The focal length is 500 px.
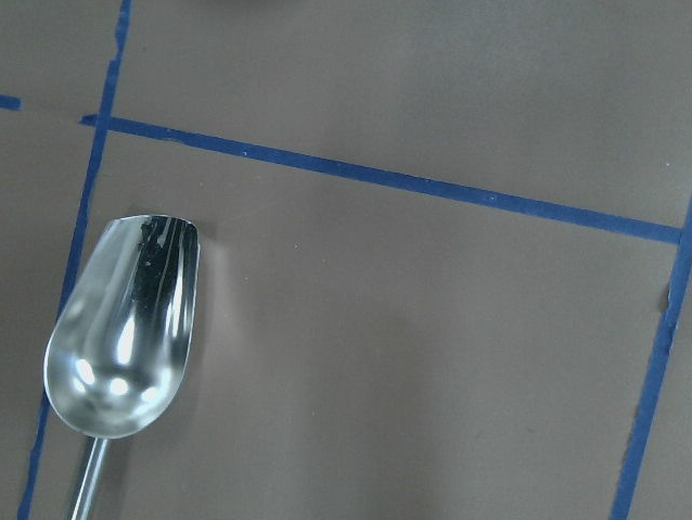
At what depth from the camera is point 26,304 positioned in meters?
0.383

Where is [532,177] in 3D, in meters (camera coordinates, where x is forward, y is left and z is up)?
(0.320, -0.119, 0.053)

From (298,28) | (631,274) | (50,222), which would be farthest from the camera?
(50,222)

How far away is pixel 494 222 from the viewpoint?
1.064 ft

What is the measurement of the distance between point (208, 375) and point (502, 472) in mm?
210

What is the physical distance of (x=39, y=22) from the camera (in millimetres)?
378

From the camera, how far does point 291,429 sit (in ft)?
1.143

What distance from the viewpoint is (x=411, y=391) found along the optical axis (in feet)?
1.097

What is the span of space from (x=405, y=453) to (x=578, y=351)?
130 mm

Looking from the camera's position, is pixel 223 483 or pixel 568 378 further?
pixel 223 483

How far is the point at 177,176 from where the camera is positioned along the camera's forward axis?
36.1 centimetres

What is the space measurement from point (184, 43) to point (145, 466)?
307mm

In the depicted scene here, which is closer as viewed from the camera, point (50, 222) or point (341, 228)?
point (341, 228)

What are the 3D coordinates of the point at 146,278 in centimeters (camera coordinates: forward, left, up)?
(34.3, 13.6, -1.3)

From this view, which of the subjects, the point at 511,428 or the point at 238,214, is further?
the point at 238,214

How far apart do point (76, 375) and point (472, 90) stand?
1.054 feet

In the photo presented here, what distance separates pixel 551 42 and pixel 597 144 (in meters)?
0.071

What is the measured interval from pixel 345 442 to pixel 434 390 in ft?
0.232

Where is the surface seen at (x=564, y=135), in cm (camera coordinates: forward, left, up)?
(31.6, -13.8, 7.9)

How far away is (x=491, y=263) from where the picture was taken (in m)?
0.325

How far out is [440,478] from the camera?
33.2 centimetres

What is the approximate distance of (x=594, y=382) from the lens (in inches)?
12.41

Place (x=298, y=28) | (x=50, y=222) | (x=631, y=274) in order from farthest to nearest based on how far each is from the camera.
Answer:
(x=50, y=222)
(x=298, y=28)
(x=631, y=274)
